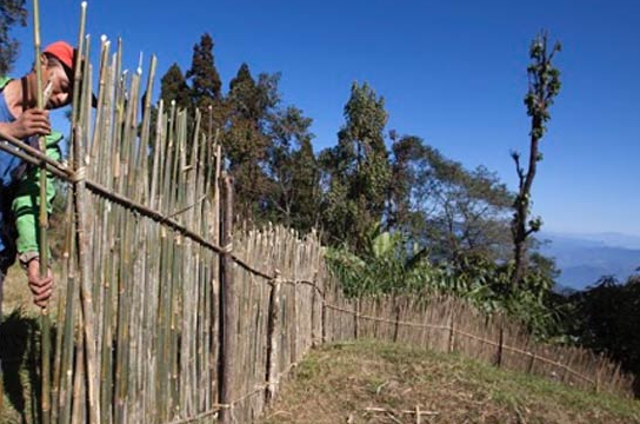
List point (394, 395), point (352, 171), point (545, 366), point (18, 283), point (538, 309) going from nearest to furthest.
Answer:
point (394, 395) → point (18, 283) → point (545, 366) → point (538, 309) → point (352, 171)

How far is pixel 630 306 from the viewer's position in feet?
24.2

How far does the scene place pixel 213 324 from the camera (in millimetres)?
2768

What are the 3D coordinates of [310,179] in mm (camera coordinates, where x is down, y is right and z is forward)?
(-1711, -627, 26061)

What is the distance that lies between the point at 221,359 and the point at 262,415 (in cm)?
124

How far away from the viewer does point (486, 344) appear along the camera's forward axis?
277 inches

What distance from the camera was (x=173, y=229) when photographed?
2355 millimetres

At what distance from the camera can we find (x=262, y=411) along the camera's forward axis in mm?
3746

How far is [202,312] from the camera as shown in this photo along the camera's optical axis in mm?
2654

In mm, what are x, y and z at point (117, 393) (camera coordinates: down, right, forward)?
(798, -890, 1921)

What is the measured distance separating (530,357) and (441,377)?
2.28 m

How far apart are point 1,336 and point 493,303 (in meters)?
7.92

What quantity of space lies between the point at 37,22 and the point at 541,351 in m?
7.03

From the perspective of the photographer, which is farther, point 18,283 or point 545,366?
point 545,366

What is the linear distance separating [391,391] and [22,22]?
56.4 ft

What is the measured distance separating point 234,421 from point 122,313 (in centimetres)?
142

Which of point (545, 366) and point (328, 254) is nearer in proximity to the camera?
point (545, 366)

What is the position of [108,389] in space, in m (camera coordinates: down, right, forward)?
(0.77, -0.92, 1.90)

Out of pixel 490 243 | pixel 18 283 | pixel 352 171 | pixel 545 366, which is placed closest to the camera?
pixel 18 283

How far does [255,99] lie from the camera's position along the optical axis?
25.3 m

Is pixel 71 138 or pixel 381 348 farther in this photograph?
pixel 381 348

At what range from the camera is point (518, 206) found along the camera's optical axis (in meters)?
10.0

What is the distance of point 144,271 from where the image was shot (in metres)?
2.11
